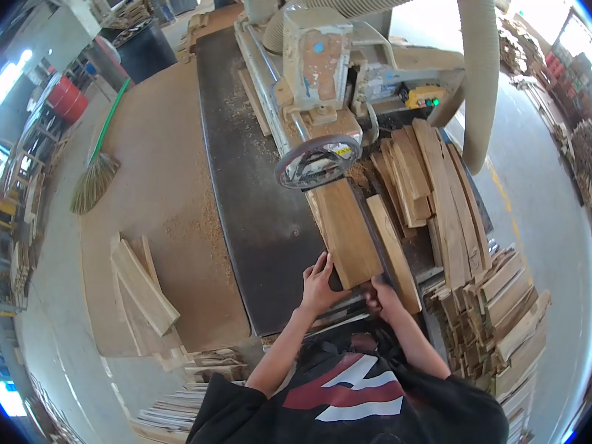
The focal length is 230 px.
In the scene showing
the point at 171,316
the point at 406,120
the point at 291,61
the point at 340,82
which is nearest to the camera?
the point at 291,61

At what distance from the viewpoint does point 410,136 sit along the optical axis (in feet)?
1.934

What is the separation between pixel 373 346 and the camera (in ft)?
1.549

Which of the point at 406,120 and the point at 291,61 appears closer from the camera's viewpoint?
the point at 291,61

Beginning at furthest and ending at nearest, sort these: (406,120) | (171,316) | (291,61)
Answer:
(406,120) > (171,316) > (291,61)

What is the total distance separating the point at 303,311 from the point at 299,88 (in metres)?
0.525

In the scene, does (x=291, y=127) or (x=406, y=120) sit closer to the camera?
(x=291, y=127)

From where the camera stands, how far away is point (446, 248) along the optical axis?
1.613 ft

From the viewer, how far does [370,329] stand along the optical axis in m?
0.543

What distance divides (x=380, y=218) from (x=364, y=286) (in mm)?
195

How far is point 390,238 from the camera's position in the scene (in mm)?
566

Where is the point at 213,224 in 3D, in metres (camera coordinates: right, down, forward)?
(-0.265, 0.009, 0.697)

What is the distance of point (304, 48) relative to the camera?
33.7 centimetres

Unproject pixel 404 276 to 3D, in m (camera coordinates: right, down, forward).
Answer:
(0.283, 0.143, 0.535)

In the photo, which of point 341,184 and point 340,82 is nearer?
point 340,82

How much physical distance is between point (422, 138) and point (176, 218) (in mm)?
833

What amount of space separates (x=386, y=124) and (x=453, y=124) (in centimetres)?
181.0

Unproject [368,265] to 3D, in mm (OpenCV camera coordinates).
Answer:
(198, 122, 598)

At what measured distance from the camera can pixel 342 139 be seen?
1.335 ft

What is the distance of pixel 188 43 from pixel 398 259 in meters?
1.611

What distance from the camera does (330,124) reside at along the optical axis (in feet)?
1.785

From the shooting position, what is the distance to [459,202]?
1.727 ft

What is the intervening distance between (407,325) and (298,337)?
26.6 cm
